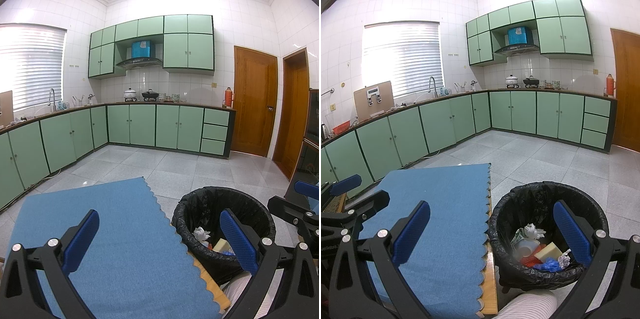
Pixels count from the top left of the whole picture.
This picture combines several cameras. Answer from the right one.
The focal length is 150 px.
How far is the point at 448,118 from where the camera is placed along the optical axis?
2.064 metres

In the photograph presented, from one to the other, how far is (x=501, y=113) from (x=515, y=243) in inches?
92.03

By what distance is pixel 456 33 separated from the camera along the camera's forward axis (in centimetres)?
211.8

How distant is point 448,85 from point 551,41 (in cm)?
185.8

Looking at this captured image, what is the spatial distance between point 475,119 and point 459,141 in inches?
18.16

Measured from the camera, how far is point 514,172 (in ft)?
4.808

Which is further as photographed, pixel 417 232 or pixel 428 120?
pixel 428 120

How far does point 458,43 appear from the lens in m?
2.239

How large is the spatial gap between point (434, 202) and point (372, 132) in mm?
1445

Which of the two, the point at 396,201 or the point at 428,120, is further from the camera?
the point at 428,120

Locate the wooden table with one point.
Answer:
[490,289]

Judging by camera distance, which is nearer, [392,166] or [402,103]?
[392,166]

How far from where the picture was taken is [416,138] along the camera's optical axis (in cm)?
181.2

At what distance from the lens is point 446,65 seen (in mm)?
2273

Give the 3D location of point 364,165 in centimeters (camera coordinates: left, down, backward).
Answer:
(135.3, 6.6, -135.7)

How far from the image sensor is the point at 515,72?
2431mm

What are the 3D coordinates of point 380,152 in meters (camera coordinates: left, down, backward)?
(1.189, -0.083, -1.491)

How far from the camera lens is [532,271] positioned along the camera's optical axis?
0.736ft
